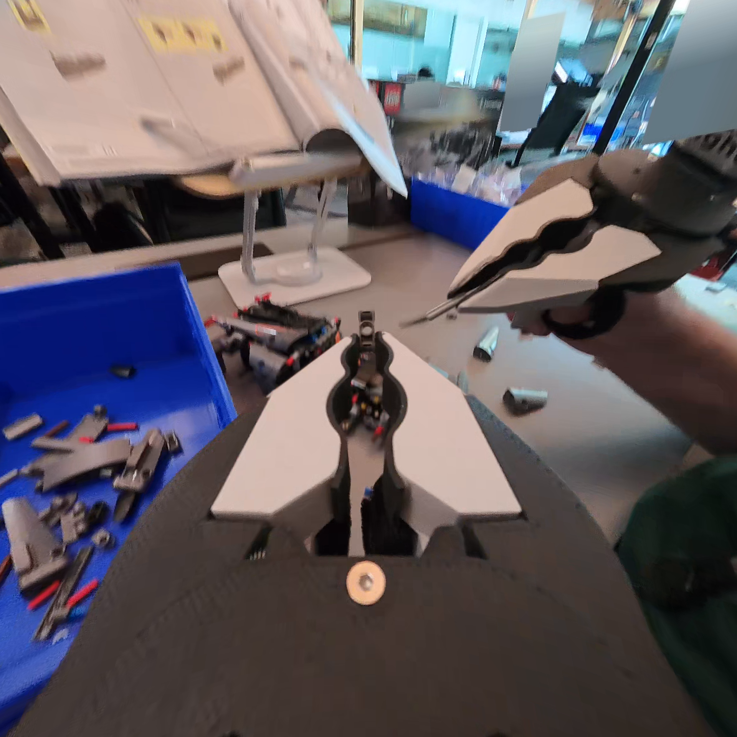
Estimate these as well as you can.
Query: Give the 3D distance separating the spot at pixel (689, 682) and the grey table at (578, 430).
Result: Close to 19.9 cm.
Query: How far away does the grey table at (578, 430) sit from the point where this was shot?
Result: Estimated at 31.8 cm.
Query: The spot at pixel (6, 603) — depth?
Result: 18.9 cm, roughly.
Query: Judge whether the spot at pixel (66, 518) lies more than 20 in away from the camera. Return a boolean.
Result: false
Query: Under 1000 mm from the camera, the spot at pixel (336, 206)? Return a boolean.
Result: false
